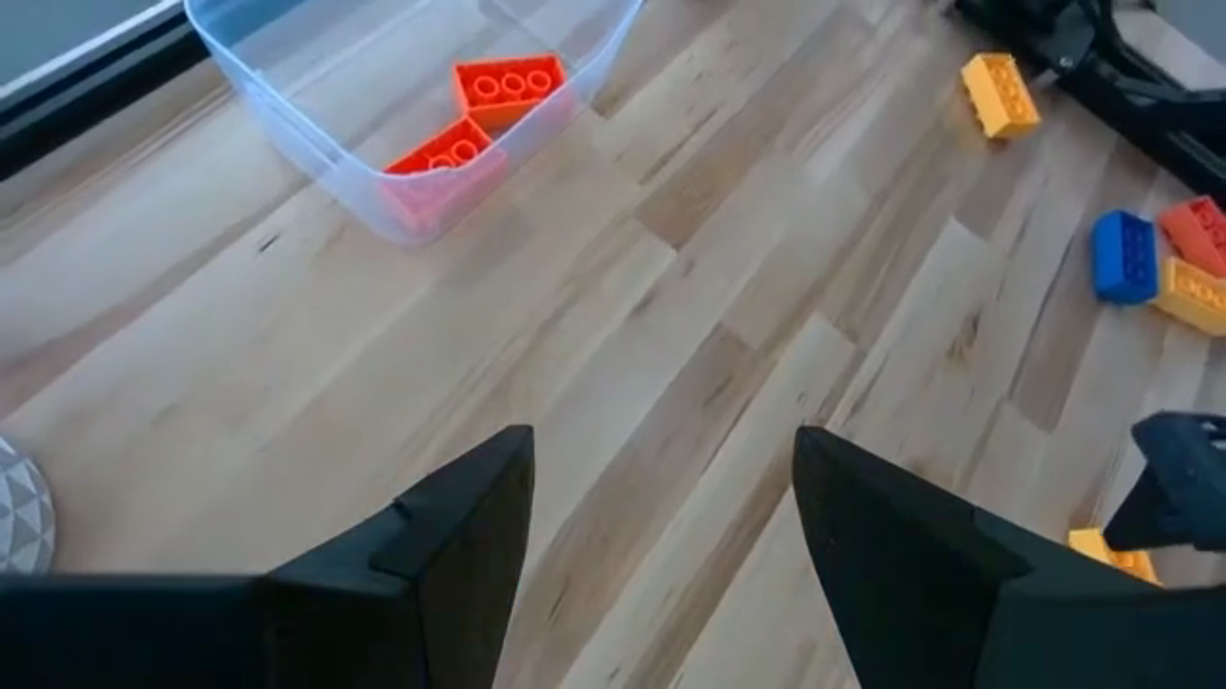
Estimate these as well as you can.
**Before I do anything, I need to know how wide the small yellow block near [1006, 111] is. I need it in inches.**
1.6 in

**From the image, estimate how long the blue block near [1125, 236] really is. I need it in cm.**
6.8 cm

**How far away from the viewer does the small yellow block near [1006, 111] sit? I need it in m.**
0.464 m

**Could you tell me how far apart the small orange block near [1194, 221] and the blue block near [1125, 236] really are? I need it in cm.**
7.9 cm

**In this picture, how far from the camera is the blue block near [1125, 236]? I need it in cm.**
44.8 cm

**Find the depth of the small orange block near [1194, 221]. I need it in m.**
0.473 m

